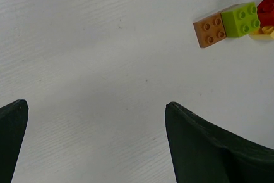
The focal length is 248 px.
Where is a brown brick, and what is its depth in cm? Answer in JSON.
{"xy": [210, 31], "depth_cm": 29.0}
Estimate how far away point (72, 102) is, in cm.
26.4
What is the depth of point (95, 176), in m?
0.28
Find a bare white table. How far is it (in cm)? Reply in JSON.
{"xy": [93, 80], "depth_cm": 26.7}
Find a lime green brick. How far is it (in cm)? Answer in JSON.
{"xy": [240, 20], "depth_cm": 27.4}
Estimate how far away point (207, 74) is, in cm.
30.6
